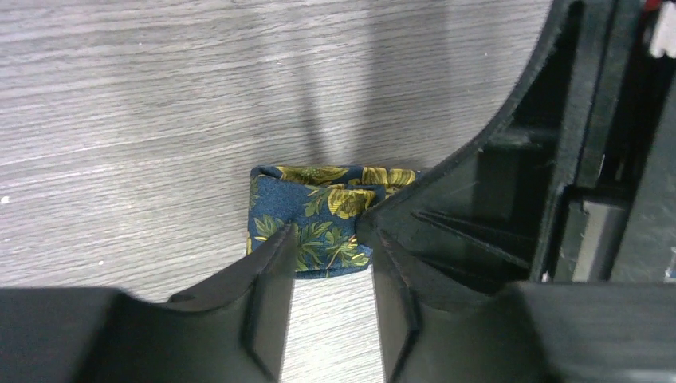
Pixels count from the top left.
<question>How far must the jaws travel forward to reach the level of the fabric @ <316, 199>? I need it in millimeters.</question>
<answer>Looks like 13 mm.</answer>
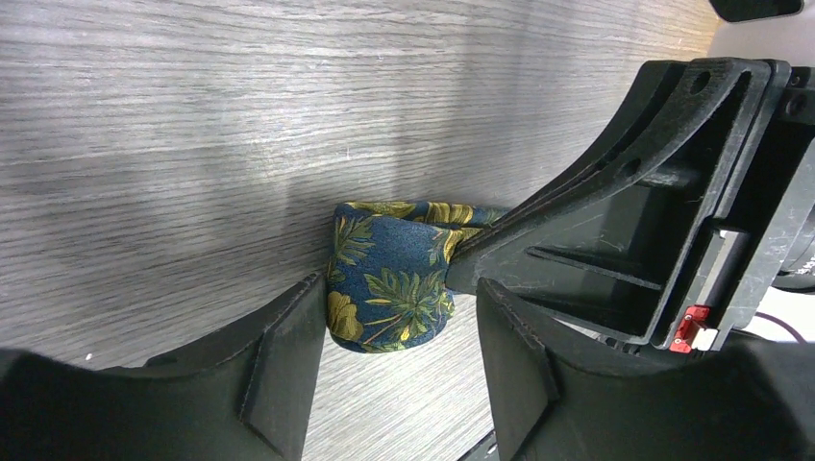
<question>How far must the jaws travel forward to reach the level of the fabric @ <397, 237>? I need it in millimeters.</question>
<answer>Looks like 6 mm.</answer>
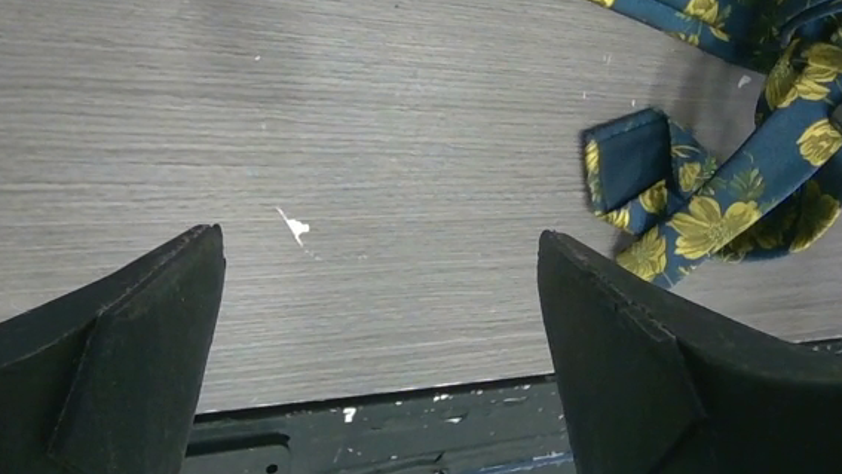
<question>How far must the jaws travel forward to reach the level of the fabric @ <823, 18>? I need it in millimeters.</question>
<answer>Looks like 162 mm.</answer>
